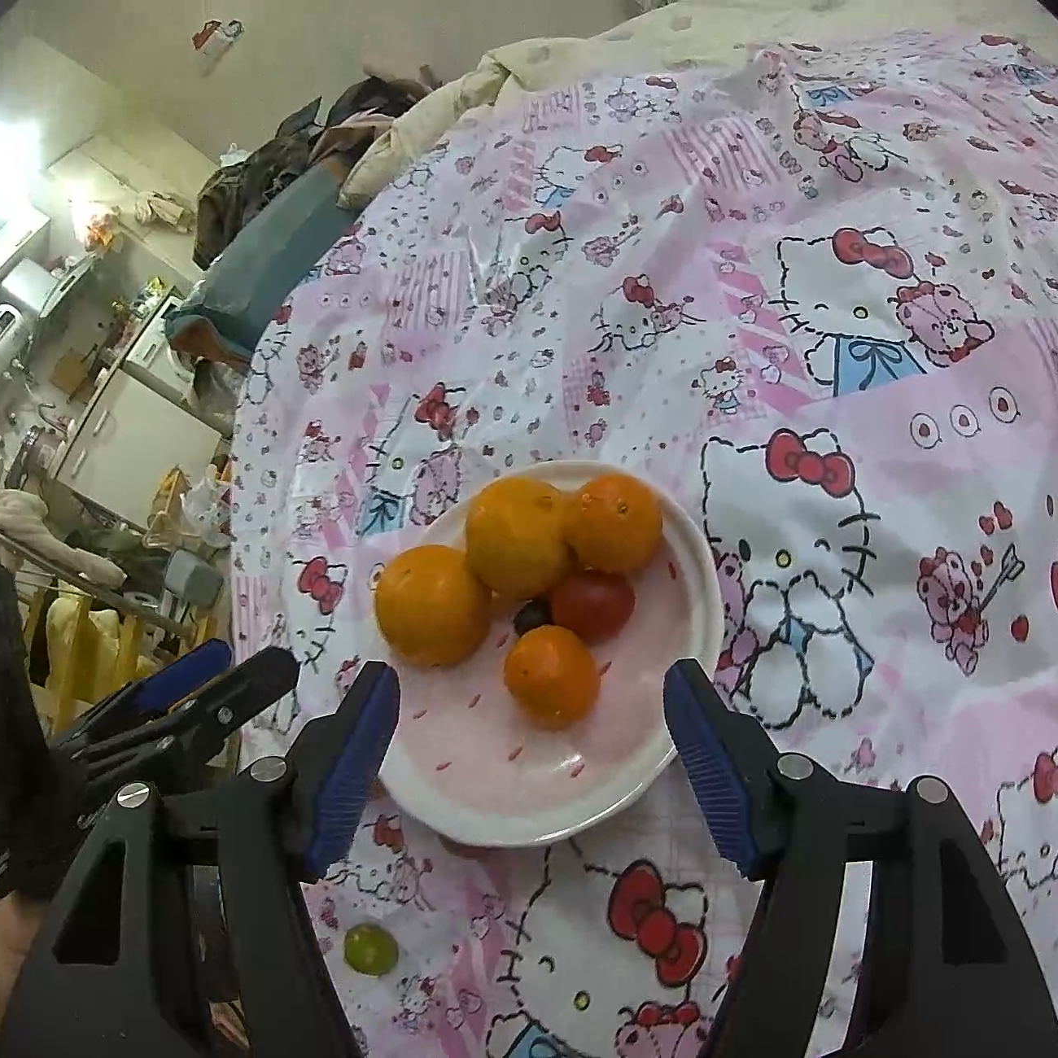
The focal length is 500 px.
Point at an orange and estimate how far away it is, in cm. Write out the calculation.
Pixel: (430, 608)
Opposite edges: (396, 557), (466, 657)
Span in the image = sqrt((466 - 396)**2 + (657 - 557)**2) = 122 px
Real span ~ 6.4 cm
Distance from the camera = focal length * real span / span in the image = 500 * 6.4 / 122 = 26.2 cm
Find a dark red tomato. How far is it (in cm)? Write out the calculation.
Pixel: (593, 604)
Opposite edges: (551, 611), (634, 601)
Span in the image = sqrt((634 - 551)**2 + (611 - 601)**2) = 84 px
Real span ~ 3.9 cm
Distance from the camera = focal length * real span / span in the image = 500 * 3.9 / 84 = 23.2 cm
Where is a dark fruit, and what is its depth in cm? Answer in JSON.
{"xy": [535, 611], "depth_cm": 24.0}
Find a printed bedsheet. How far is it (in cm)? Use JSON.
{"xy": [883, 303], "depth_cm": 19.7}
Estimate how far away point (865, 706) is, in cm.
14.9
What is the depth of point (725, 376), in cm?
24.1
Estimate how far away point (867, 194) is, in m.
0.216
